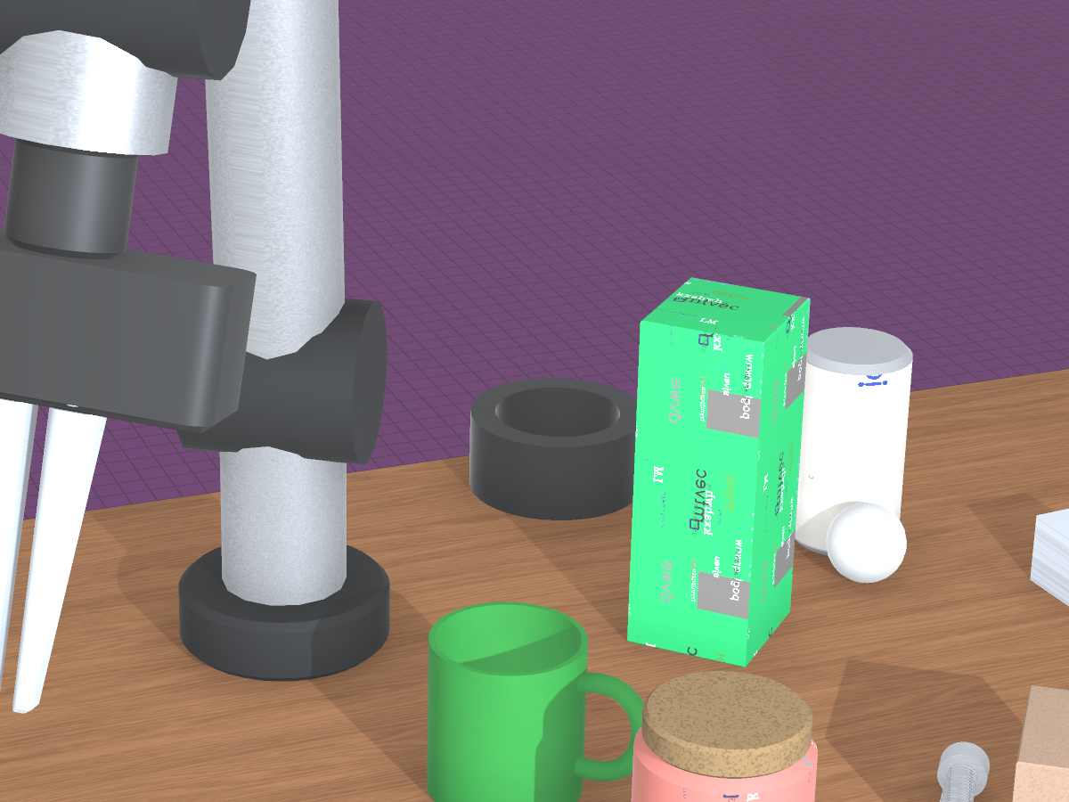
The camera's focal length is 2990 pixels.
From where the camera is, is the jar seen at 724,741 the more distant one compared to the point at 968,690? True or false?
false
From the viewpoint of this shot, is the ball seen at 866,543 under 0.8 m away? True or false?
false
Along the viewing direction, how far away is the box seen at 716,469? Reply in plain English.
1.58 m or so.
I need to know: is the mug seen at 515,712 over 1 m from the camera? True or false?
true
Which one is less deep in the scene, the point at 1002,171 or the point at 240,423? Reply in plain English.
Looks like the point at 240,423.
